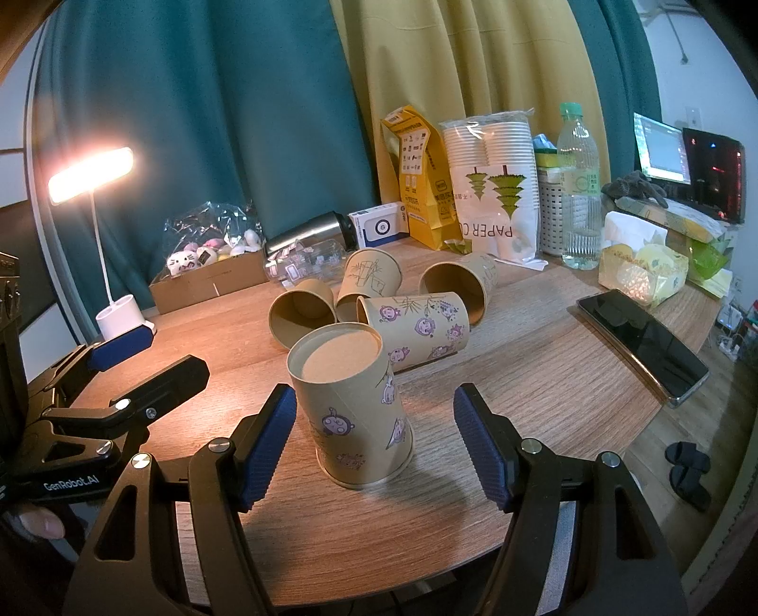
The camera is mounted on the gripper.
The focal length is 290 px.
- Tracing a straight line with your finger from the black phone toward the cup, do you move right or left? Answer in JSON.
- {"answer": "left"}
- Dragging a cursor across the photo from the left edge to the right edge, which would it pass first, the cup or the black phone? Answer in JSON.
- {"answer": "the cup"}
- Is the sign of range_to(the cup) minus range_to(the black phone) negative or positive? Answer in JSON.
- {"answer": "negative"}
